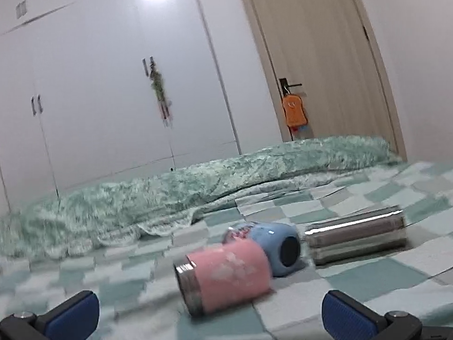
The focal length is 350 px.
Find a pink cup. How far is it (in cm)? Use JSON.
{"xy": [216, 278], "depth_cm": 43.3}
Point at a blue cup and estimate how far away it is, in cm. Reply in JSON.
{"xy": [279, 240], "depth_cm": 51.2}
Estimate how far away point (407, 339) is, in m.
0.077
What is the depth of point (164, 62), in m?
2.277
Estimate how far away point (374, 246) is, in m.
0.483
